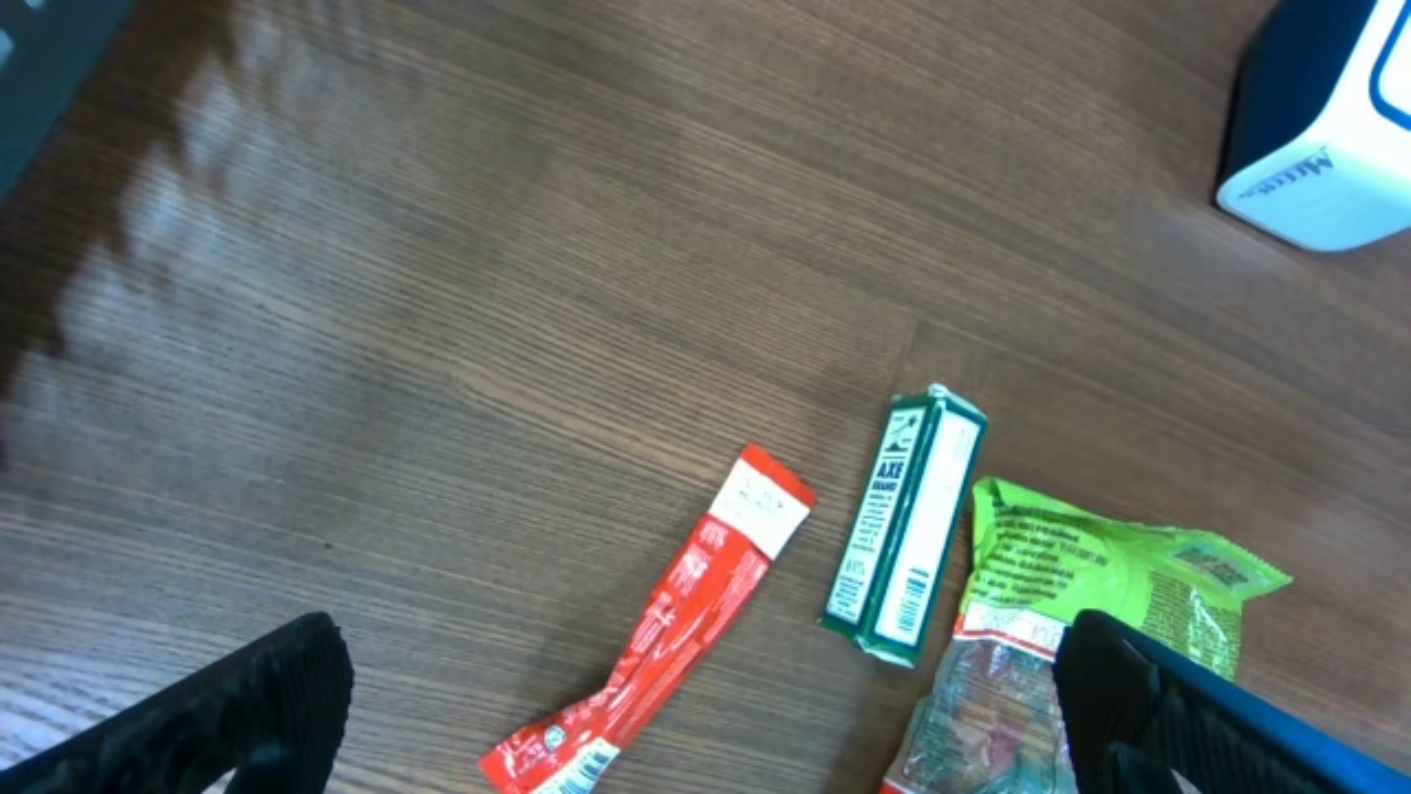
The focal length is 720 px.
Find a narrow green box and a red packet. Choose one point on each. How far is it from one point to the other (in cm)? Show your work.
Narrow green box: pixel (878, 607), depth ≈ 25.3 cm
Red packet: pixel (556, 753), depth ≈ 23.8 cm
Gap in the image plane ≈ 11.9 cm
Depth gap = 25.3 − 23.8 = 1.5 cm
Straight-line distance = √(gap in the image plane² + depth gap²) = √(11.9² + 1.5²) = 12.0 cm
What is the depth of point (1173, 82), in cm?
36.0
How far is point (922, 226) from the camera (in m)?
0.31
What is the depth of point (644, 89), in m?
0.28
